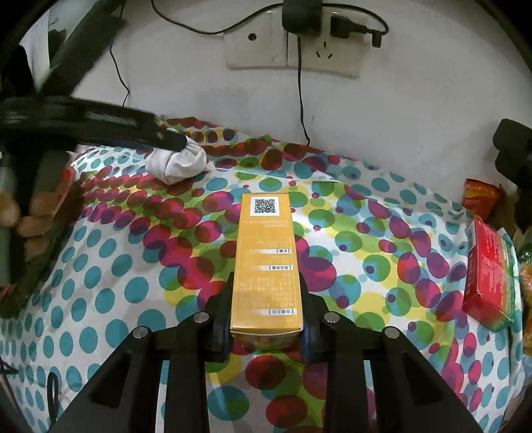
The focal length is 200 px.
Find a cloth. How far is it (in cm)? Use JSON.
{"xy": [170, 167], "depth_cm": 19.3}
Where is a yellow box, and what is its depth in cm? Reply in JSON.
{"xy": [266, 317], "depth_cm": 7.7}
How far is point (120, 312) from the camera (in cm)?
11.9
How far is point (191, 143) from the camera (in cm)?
20.8
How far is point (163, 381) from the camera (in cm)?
9.1
